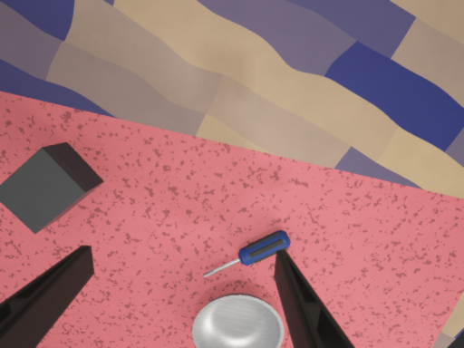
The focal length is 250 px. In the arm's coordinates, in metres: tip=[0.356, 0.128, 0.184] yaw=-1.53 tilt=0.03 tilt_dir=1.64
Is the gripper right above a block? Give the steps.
Block: pixel (48, 186)
Going straight down, the gripper lands at: (208, 185)
Error right in the image ≈ -0.109 m
Error up in the image ≈ 0.003 m
Image right, in the arm's axes = (cos(yaw), sin(yaw)) = (cos(-1.53), sin(-1.53)) = (0.041, -0.999)
Image up, in the arm's axes = (-sin(yaw), cos(yaw)) = (0.999, 0.041)
Move = error right × image right + error up × image up = -0.109 × (0.041, -0.999) + 0.003 × (0.999, 0.041) = (-0.001, 0.109) m
Target = tip + move = (0.356, 0.128) + (-0.001, 0.109) = (0.355, 0.237) m
Distance to move = √((-0.001)² + 0.109²) = 0.109 m
Lined up (within 0.02 m)? 0.109 ≥ 0.02, so no
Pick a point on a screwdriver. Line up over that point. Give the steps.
Screwdriver: pixel (257, 250)
Going straight down, the gripper lands at: (208, 185)
Error right in the image ≈ 0.042 m
Error up in the image ≈ -0.048 m
Image right, in the arm's axes = (cos(yaw), sin(yaw)) = (cos(-1.53), sin(-1.53)) = (0.041, -0.999)
Image up, in the arm's axes = (-sin(yaw), cos(yaw)) = (0.999, 0.041)
Move = error right × image right + error up × image up = 0.042 × (0.041, -0.999) + (-0.048) × (0.999, 0.041) = (-0.046, -0.044) m
Target = tip + move = (0.356, 0.128) + (-0.046, -0.044) = (0.310, 0.084) m
Distance to move = √((-0.046)² + (-0.044)²) = 0.064 m
Lined up before moving (within 0.02 m)? 0.064 ≥ 0.02, so no
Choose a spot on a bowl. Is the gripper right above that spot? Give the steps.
Bowl: pixel (237, 323)
Going straight down, the gripper lands at: (208, 185)
Error right in the image ≈ 0.030 m
Error up in the image ≈ -0.133 m
Image right, in the arm's axes = (cos(yaw), sin(yaw)) = (cos(-1.53), sin(-1.53)) = (0.041, -0.999)
Image up, in the arm's axes = (-sin(yaw), cos(yaw)) = (0.999, 0.041)
Move = error right × image right + error up × image up = 0.030 × (0.041, -0.999) + (-0.133) × (0.999, 0.041) = (-0.132, -0.035) m
Target = tip + move = (0.356, 0.128) + (-0.132, -0.035) = (0.224, 0.093) m
Distance to move = √((-0.132)² + (-0.035)²) = 0.137 m
Lined up (within 0.02 m)? 0.137 ≥ 0.02, so no
